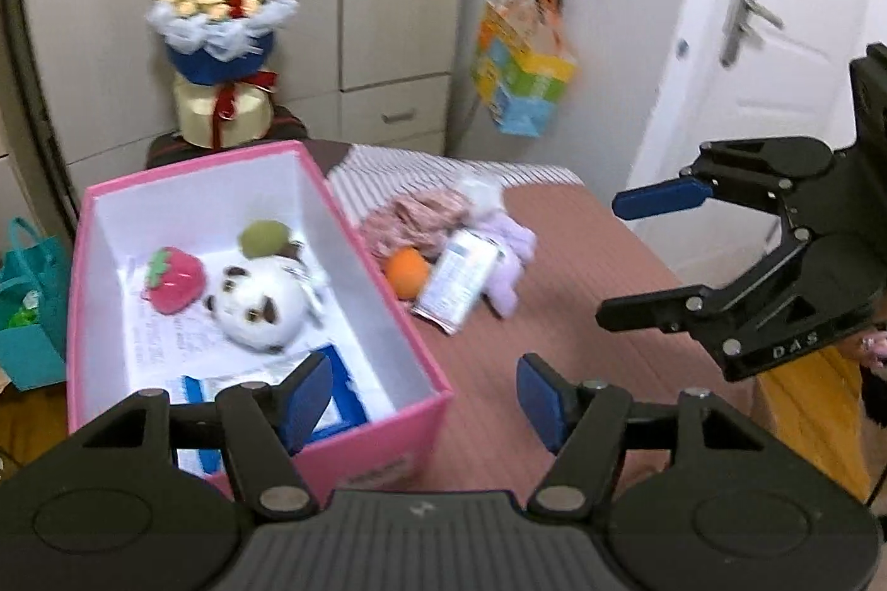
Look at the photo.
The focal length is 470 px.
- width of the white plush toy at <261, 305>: 0.07 meters
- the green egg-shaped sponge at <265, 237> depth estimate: 0.42 meters
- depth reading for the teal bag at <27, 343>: 0.66 meters
